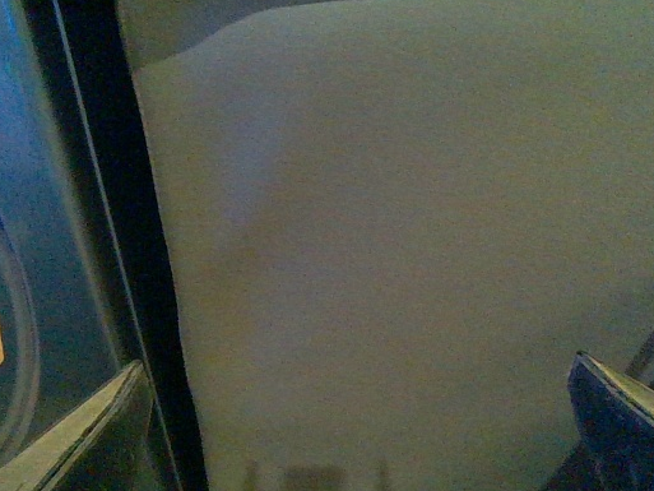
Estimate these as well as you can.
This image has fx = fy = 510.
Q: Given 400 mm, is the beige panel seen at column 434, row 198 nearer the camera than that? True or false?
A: true
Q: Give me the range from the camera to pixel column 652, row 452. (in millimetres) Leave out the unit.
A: 80
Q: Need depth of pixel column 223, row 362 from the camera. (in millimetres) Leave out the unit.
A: 304
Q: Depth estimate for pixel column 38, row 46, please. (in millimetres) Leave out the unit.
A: 206
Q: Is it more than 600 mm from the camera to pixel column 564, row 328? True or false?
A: false
